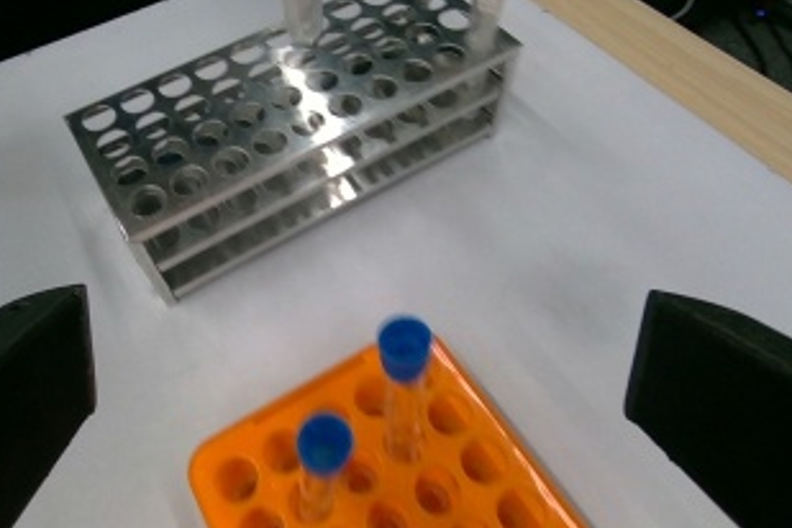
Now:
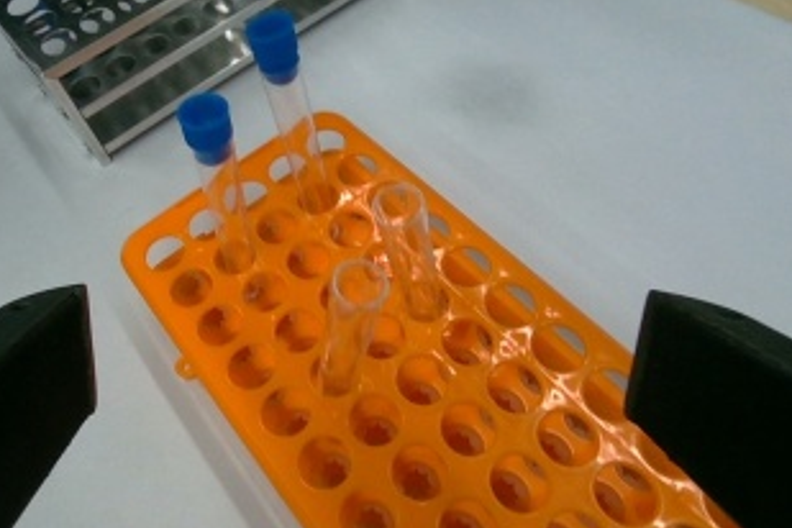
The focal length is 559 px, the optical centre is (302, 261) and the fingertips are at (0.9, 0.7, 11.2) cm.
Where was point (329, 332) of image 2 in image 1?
out of view
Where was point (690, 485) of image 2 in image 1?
out of view
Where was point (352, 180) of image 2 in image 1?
[443, 426]
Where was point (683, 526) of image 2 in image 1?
out of view
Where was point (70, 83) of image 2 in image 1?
[152, 240]
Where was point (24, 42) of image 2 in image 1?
[111, 193]
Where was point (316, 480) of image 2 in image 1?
out of view
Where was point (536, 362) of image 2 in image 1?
out of view
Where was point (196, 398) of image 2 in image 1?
out of view
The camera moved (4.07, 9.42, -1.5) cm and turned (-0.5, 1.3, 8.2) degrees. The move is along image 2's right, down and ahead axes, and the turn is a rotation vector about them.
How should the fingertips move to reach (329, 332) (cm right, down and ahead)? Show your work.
In image 1: out of view, so can't triangulate
Depth ≈ 18.5 cm
Right of the camera = (x - centre x) × depth / focal length = (329 - 302) × 18.5 / 559 = 0.9 cm
Down from the camera = (y - centre y) × depth / focal length = (332 - 261) × 18.5 / 559 = 2.3 cm
Offset = (right, down, depth) - fingertips = (0.9, 2.3, 18.5) - (0.9, 0.7, 11.2) = (0.0, 1.6, 7.3) cm
Between the fingers? no
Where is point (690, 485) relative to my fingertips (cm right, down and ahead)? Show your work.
In image 1: out of view, so can't triangulate
Depth ≈ 17.3 cm
Right of the camera ≈ 12.2 cm
Down from the camera ≈ 7.0 cm
Offset = (right, down, depth) - fingertips = (12.2, 7.0, 17.3) - (0.9, 0.7, 11.2) = (11.3, 6.3, 6.1) cm
Between the fingers? no
